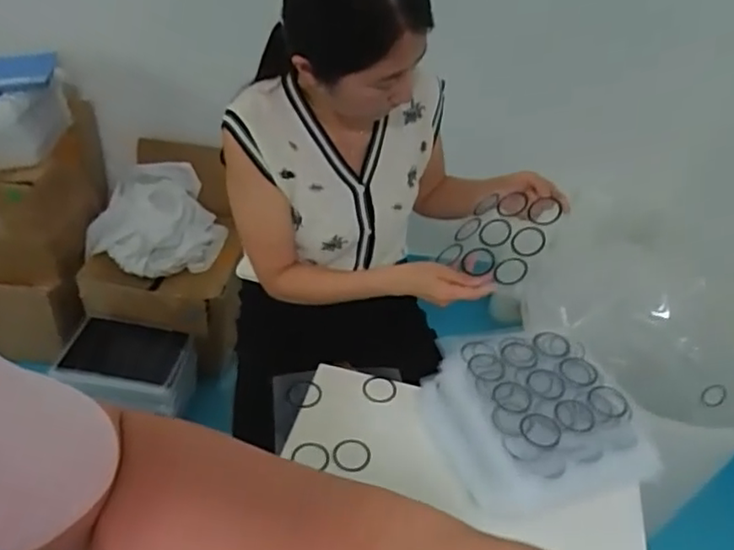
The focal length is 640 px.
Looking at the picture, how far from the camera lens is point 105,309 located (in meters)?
1.682

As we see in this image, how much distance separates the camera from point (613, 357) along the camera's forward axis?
1.450m

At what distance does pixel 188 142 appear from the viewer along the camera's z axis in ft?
6.015

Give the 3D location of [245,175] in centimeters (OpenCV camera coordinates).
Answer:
(-19.1, -15.5, 99.8)

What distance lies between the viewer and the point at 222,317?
5.280ft

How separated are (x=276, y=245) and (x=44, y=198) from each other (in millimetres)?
981

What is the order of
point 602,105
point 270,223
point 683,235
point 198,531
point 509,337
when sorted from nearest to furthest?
point 198,531, point 509,337, point 270,223, point 602,105, point 683,235

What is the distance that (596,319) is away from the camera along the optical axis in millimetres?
1450

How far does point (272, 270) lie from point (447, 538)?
833 mm

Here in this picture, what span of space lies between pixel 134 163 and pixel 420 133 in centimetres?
115.9

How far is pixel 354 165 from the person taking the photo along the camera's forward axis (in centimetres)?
102.5

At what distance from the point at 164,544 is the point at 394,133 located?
845mm

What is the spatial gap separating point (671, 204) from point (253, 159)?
1.065 m

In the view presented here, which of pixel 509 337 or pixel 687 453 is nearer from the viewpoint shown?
pixel 509 337

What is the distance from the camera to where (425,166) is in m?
1.119

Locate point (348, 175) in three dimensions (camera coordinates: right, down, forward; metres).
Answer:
(-0.029, -0.159, 1.013)

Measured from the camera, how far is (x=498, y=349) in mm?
891

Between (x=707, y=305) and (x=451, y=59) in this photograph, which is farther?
(x=707, y=305)

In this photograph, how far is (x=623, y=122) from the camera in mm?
1334

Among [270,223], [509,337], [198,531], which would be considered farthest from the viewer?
[270,223]

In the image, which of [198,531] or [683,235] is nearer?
[198,531]

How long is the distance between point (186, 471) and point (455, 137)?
1196 millimetres

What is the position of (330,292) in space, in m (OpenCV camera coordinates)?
(-0.059, 0.028, 1.026)
